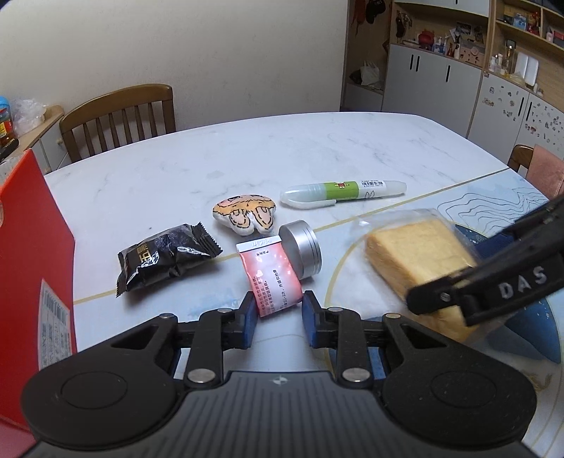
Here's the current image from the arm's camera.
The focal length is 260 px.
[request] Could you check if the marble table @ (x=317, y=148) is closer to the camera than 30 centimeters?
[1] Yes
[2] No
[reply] [2] No
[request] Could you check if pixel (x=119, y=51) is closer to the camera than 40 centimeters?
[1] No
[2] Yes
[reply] [1] No
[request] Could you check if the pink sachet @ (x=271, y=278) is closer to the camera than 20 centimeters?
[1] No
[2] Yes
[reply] [2] Yes
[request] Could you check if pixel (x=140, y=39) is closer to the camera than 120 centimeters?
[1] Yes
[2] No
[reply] [1] Yes
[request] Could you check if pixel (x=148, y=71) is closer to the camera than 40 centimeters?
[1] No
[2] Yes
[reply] [1] No
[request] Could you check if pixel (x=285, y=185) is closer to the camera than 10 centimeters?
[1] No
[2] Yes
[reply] [1] No
